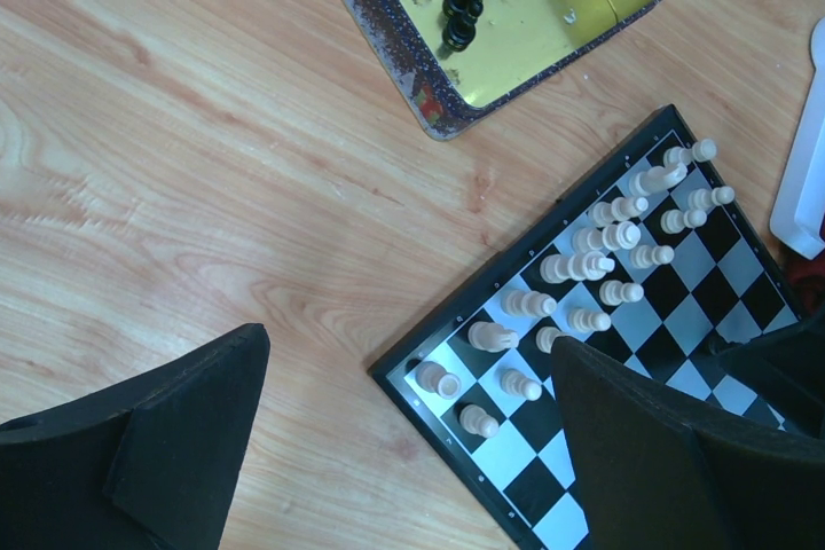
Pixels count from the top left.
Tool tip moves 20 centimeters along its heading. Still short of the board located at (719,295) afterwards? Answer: Nope
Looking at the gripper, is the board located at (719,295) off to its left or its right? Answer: Right
